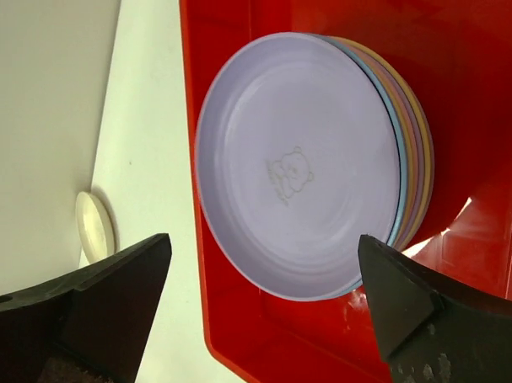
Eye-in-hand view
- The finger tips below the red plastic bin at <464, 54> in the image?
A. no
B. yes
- B
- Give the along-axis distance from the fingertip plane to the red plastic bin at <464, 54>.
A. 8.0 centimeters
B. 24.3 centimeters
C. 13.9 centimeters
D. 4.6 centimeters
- C
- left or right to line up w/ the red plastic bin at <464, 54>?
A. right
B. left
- A
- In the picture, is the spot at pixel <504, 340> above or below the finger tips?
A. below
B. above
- A
